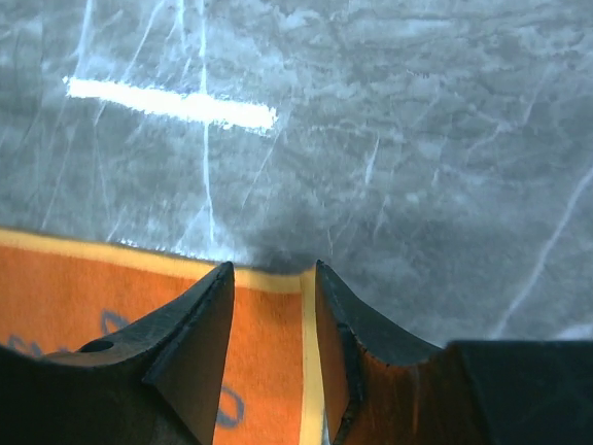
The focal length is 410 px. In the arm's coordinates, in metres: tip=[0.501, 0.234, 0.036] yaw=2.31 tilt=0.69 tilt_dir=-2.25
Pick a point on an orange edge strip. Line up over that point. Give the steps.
Orange edge strip: pixel (112, 253)
Going straight down, the gripper lands at: (280, 260)
Gap right in the picture ≈ -0.072 m
Gap up in the picture ≈ 0.001 m
Picture right, in the arm's axes = (cos(yaw), sin(yaw)) = (cos(2.31), sin(2.31)) = (-0.674, 0.739)
Picture up, in the arm's axes = (-sin(yaw), cos(yaw)) = (-0.739, -0.674)
Move = gap right × picture right + gap up × picture up = -0.072 × (-0.674, 0.739) + 0.001 × (-0.739, -0.674) = (0.048, -0.054) m
New position = tip + move = (0.501, 0.234) + (0.048, -0.054) = (0.549, 0.180) m
Distance to move = √(0.048² + (-0.054)²) = 0.072 m
Lined up before the move (within 0.02 m)? 0.072 ≥ 0.02, so no
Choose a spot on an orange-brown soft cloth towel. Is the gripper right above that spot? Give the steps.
Orange-brown soft cloth towel: pixel (39, 295)
Going straight down, the gripper lands at: (280, 260)
Gap right in the picture ≈ -0.110 m
Gap up in the picture ≈ -0.020 m
Picture right, in the arm's axes = (cos(yaw), sin(yaw)) = (cos(2.31), sin(2.31)) = (-0.674, 0.739)
Picture up, in the arm's axes = (-sin(yaw), cos(yaw)) = (-0.739, -0.674)
Move = gap right × picture right + gap up × picture up = -0.110 × (-0.674, 0.739) + (-0.020) × (-0.739, -0.674) = (0.089, -0.068) m
New position = tip + move = (0.501, 0.234) + (0.089, -0.068) = (0.590, 0.166) m
Distance to move = √(0.089² + (-0.068)²) = 0.112 m
Lined up (within 0.02 m)? 0.112 ≥ 0.02, so no
